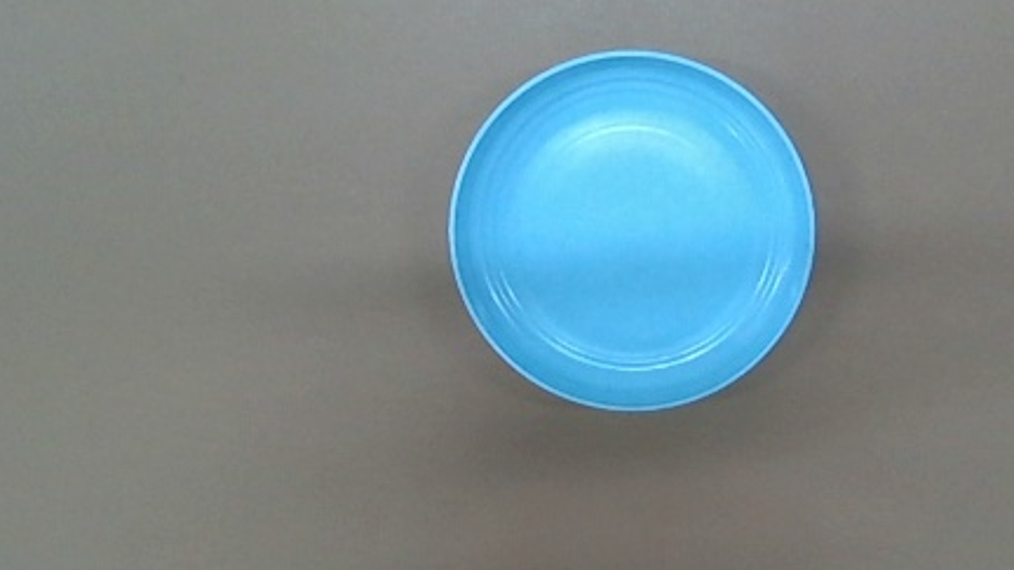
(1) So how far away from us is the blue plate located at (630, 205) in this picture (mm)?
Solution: That's 506 mm.
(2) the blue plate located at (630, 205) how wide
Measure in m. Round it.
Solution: It measures about 0.20 m.
